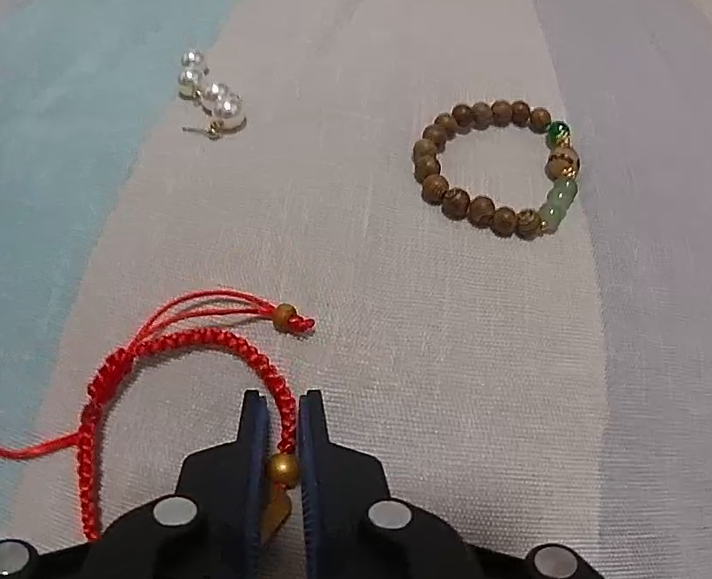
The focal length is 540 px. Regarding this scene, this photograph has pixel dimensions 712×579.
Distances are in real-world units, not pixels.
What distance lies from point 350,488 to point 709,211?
6.81 inches

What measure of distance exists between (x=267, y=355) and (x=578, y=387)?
82 millimetres

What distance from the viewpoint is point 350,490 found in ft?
0.272

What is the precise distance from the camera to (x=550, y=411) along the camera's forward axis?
129 mm

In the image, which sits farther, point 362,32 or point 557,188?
point 362,32

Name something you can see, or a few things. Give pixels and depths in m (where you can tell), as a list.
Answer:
- wooden bead bracelet [498,175]
- gold bead [282,470]: 0.105 m

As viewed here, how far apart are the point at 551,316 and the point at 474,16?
0.164 metres

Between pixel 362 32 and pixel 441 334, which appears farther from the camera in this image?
pixel 362 32

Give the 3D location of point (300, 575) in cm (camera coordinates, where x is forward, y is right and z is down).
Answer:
(10.6, -1.1, 6.3)

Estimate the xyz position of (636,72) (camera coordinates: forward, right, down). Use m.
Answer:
(0.218, 0.138, -0.101)

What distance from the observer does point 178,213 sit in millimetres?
155

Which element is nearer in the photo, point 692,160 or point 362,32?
point 692,160

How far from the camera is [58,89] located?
0.193 m

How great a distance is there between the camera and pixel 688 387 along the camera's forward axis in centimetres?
13.2

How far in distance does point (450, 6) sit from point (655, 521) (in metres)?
0.236

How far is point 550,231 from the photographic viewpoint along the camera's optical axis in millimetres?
158

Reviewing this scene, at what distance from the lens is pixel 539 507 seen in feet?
0.380

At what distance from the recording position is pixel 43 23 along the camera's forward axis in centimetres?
23.1
